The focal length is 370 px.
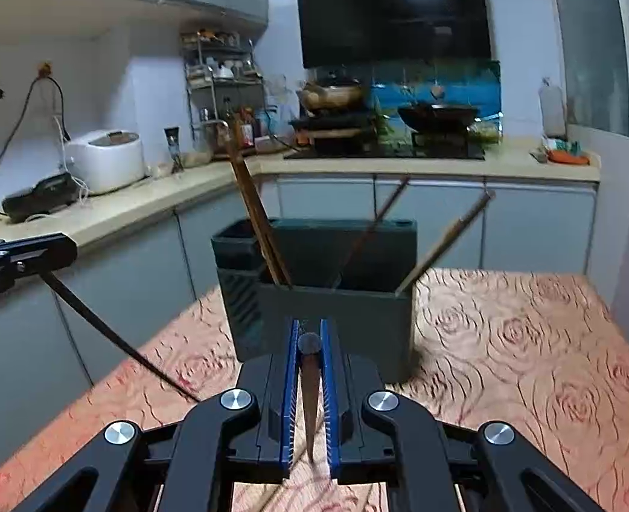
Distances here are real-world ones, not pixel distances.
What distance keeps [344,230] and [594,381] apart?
339 millimetres

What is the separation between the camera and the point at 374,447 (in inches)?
2.82

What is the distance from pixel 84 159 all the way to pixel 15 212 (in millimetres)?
298

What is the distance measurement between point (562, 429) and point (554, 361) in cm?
11.2

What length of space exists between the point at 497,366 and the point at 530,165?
86.0 cm

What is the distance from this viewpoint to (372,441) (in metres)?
0.074

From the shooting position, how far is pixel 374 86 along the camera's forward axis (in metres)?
1.583

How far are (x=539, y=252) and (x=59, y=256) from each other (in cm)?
123.8

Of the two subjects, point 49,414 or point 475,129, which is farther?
point 475,129

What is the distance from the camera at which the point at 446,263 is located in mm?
1202

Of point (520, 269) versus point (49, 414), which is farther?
point (520, 269)

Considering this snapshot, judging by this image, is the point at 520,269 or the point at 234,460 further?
the point at 520,269

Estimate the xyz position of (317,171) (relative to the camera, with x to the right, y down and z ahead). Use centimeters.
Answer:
(1.0, -29.0, 126.9)

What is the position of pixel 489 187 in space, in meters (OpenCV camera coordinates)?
(0.544, -0.206, 1.049)

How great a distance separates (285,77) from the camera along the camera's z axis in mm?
1728

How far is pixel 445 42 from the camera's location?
1281 mm

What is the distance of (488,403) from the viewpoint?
33.2cm

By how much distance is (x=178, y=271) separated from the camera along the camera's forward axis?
40.33 inches

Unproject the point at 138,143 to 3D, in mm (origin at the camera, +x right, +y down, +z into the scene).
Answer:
(-615, -387, 1153)

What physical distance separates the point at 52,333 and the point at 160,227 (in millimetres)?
415

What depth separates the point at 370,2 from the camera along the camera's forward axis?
131.6 centimetres

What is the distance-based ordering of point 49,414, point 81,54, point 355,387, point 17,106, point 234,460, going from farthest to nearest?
point 81,54 → point 17,106 → point 49,414 → point 355,387 → point 234,460

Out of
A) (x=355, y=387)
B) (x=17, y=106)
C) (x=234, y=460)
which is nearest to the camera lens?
(x=234, y=460)
